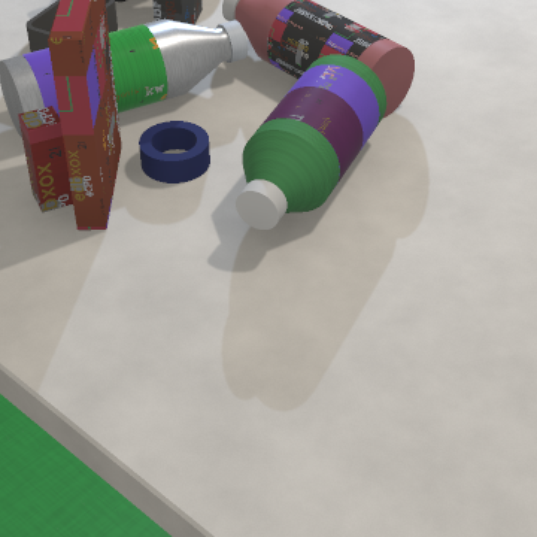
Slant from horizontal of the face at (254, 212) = 90°
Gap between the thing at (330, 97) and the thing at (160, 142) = 1.5 in
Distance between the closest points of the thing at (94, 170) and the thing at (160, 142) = 0.6 in
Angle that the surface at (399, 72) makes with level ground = 90°
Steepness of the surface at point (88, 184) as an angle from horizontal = 90°
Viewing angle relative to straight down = 49°
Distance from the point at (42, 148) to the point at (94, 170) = 1.7 in
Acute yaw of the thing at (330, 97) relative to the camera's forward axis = 26°
